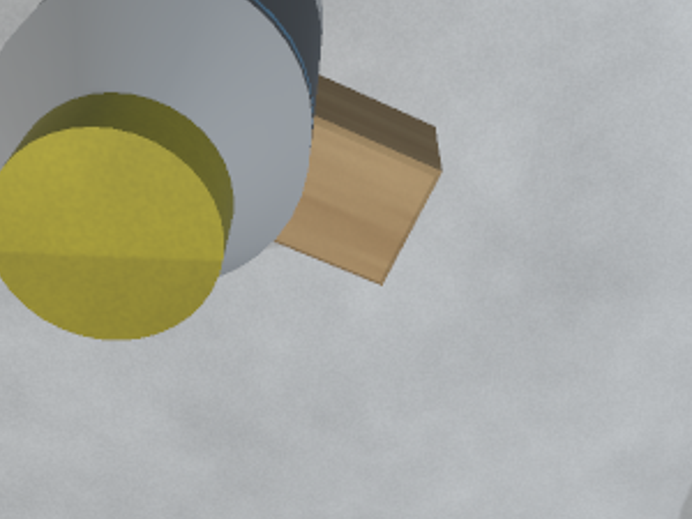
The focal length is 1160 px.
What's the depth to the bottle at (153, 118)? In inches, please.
5.9 inches.
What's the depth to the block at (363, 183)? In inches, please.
9.1 inches.
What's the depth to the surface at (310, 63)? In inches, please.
7.7 inches.
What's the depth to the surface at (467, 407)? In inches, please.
11.4 inches.
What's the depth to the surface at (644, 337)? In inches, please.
11.0 inches.
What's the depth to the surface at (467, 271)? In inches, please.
10.7 inches.
